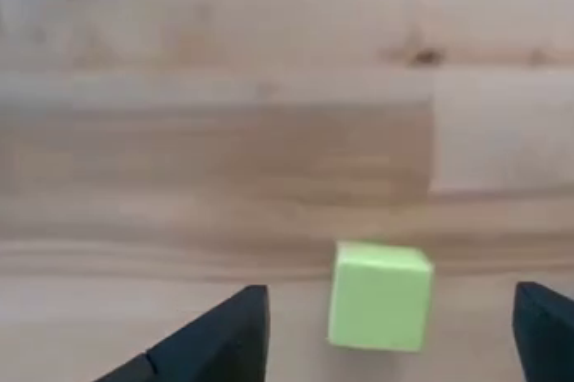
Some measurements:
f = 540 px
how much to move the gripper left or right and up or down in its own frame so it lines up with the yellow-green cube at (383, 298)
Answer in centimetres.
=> Right 0.2 centimetres, down 3.1 centimetres.
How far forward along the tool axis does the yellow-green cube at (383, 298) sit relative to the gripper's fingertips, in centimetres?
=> 5.7 centimetres.
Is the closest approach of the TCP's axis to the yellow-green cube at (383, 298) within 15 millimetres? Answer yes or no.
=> No.
